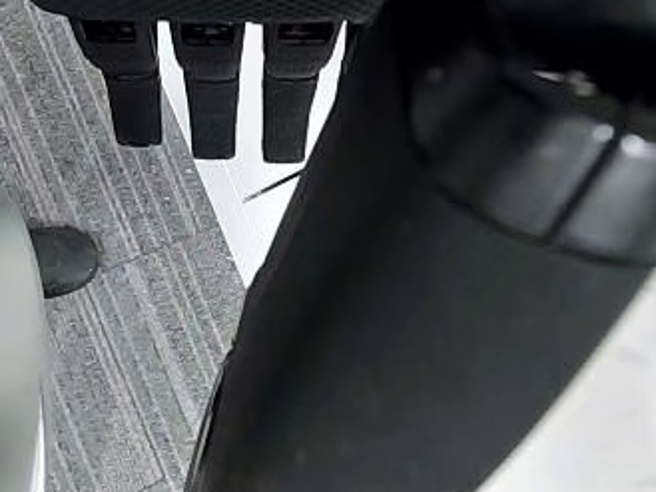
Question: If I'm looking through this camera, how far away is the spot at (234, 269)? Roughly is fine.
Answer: The distance from the camera to the spot at (234, 269) is 0.63 metres.

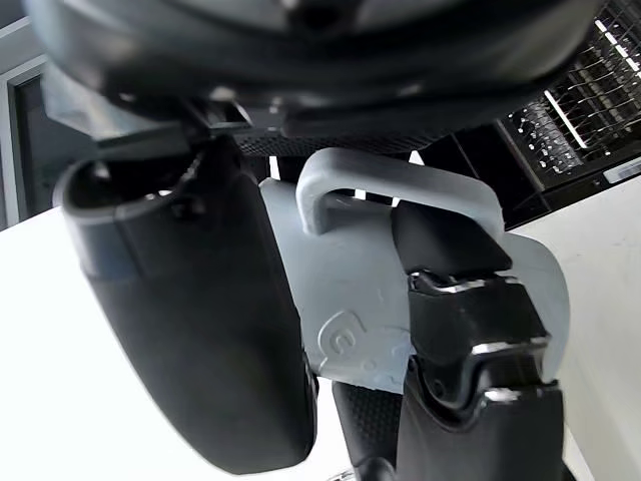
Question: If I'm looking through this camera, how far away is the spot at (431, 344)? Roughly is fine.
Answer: The distance from the camera to the spot at (431, 344) is 0.07 metres.

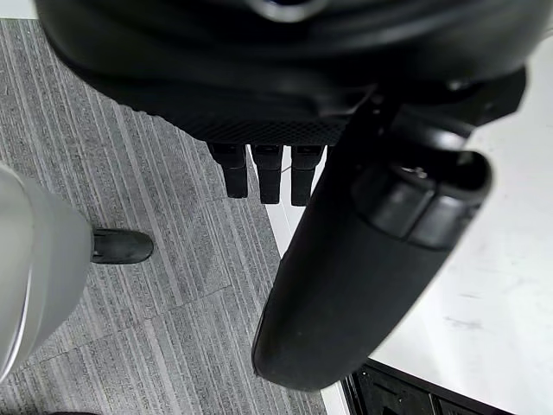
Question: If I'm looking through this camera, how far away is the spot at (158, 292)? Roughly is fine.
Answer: The distance from the camera to the spot at (158, 292) is 0.54 metres.

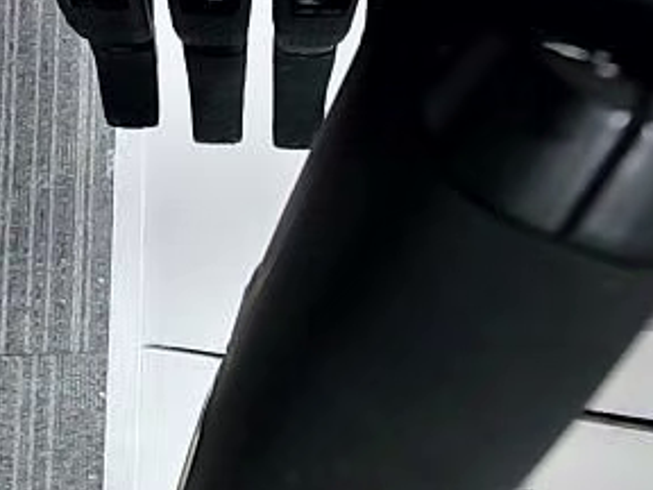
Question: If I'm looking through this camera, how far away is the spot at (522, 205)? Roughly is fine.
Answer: The distance from the camera to the spot at (522, 205) is 0.04 metres.

